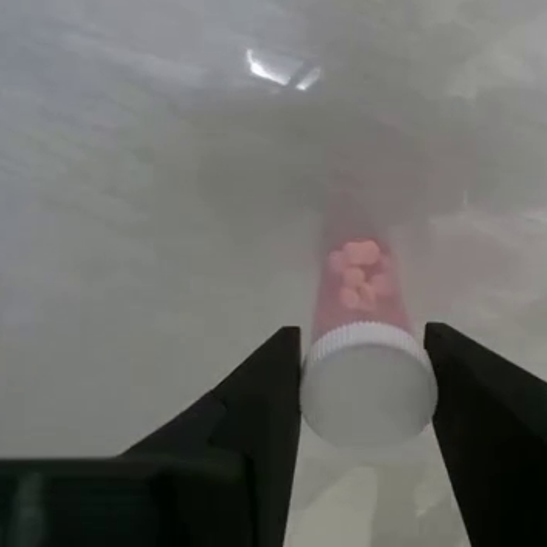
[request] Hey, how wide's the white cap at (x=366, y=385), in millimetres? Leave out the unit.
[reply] 23
